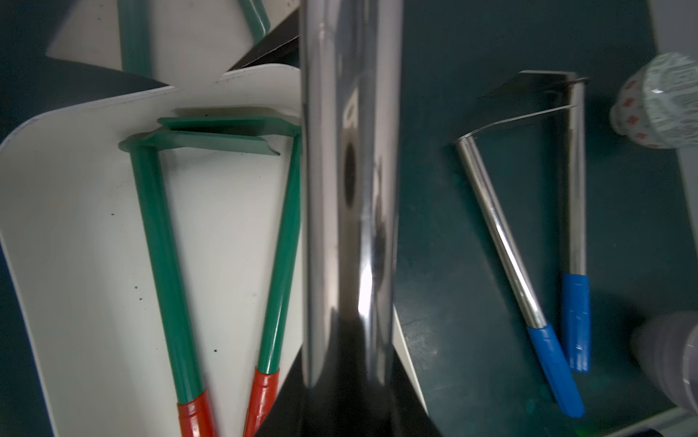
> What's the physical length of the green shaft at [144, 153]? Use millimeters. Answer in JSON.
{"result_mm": 226}
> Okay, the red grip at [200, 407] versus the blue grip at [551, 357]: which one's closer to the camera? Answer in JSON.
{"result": "red grip"}
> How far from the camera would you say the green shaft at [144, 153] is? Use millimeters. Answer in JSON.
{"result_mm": 229}
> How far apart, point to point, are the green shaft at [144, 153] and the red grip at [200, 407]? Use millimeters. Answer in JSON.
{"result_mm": 228}
